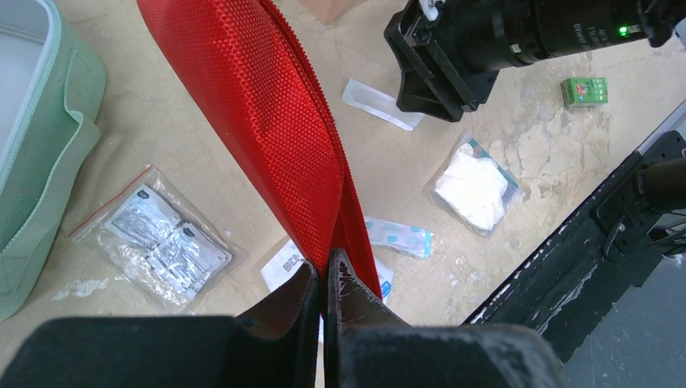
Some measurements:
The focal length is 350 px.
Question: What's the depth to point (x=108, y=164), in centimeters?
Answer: From the lens, point (x=108, y=164) is about 31.2 cm away.

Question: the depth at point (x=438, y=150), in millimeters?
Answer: Point (x=438, y=150) lies at roughly 398 mm from the camera.

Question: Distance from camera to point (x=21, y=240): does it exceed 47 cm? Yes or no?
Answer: no

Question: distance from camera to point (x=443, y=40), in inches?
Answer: The camera is separated from point (x=443, y=40) by 9.3 in.

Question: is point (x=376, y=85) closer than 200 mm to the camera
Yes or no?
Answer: no

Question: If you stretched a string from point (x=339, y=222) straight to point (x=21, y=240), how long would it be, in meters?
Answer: The 3D distance between point (x=339, y=222) and point (x=21, y=240) comes to 0.250 m.

